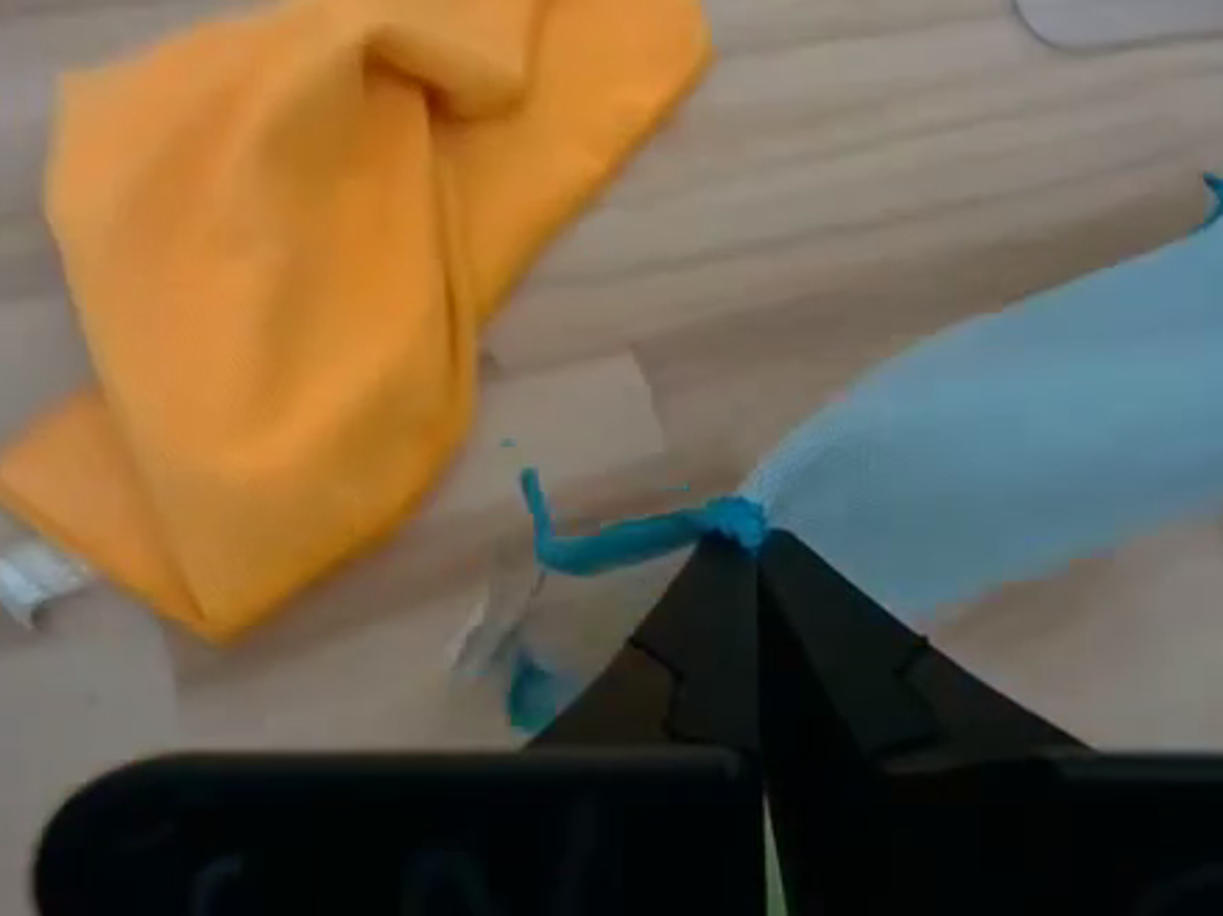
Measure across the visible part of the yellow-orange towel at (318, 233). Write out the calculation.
True size ≈ 16.4 cm
Endpoints: (74, 76), (475, 335)
Apparent size = sqrt((475 - 74)^2 + (335 - 76)^2) = 477 px
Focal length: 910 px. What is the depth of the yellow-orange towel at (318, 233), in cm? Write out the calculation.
Depth = focal length * true size / apparent size = 910 * 16.4 / 477 = 31.3 cm
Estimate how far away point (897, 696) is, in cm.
6.5
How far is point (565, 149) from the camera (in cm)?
36.1
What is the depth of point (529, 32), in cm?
37.0
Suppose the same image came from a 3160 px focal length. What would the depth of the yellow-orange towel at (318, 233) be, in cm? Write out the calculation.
Depth = focal length * true size / apparent size = 3160 * 16.4 / 477 = 108.6 cm
